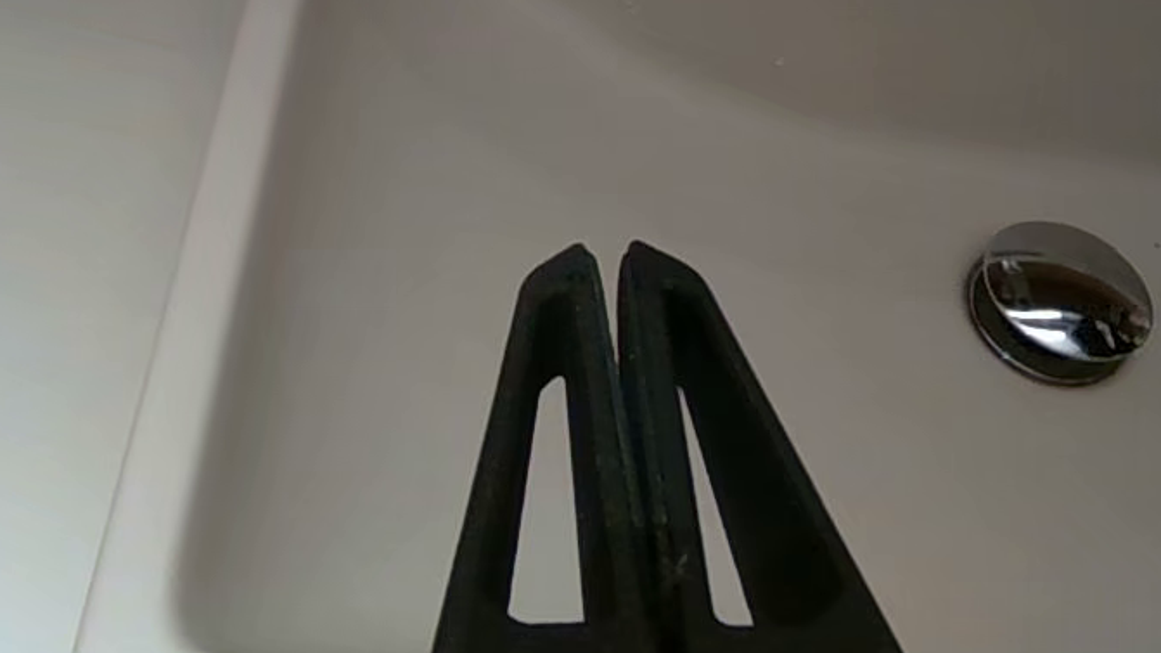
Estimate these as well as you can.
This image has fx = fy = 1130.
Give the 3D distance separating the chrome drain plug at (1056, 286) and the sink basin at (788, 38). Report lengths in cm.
They're about 14.4 centimetres apart.
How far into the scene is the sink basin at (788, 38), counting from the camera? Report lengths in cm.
Its depth is about 45.4 centimetres.
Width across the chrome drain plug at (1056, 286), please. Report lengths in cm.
About 6.8 centimetres.
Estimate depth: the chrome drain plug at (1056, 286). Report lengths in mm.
I'd estimate 438 millimetres.
